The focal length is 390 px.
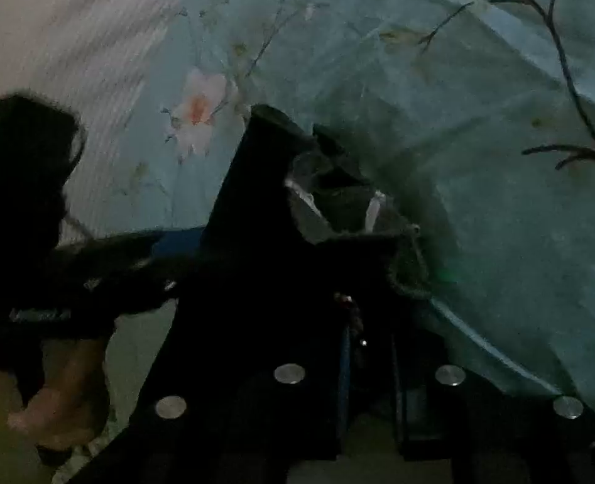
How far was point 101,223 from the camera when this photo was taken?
0.61m

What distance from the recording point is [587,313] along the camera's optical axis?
0.09 meters

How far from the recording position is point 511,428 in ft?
0.21

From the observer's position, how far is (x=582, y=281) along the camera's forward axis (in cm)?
9.4

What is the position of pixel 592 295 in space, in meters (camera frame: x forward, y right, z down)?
(0.092, 0.088, 0.019)

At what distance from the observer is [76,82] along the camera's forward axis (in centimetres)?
46.7

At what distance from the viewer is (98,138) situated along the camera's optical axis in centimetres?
52.9

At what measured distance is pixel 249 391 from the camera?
0.271 ft

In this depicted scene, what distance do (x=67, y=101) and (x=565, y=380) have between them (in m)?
0.63

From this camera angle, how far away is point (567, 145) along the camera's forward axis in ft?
0.32

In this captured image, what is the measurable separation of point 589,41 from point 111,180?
24.87 inches

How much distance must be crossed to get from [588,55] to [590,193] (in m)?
0.05

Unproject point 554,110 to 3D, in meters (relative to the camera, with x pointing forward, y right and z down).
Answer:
(0.103, 0.085, -0.043)

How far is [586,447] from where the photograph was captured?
0.05m

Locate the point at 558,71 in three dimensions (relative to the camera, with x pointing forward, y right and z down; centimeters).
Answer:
(10.0, 8.8, -5.7)
